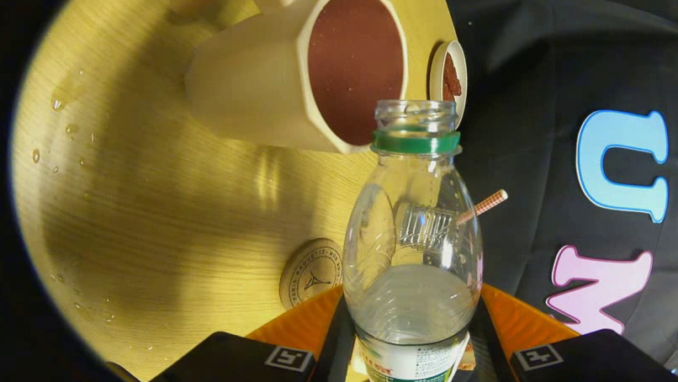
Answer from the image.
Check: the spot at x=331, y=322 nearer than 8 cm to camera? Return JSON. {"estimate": false}
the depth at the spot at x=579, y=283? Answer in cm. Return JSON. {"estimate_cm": 39.4}
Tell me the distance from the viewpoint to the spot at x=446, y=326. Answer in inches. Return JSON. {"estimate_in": 3.7}
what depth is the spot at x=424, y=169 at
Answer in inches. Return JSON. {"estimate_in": 3.7}
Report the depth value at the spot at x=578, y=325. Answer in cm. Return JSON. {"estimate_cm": 37.0}
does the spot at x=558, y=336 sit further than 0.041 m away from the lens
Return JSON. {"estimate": true}
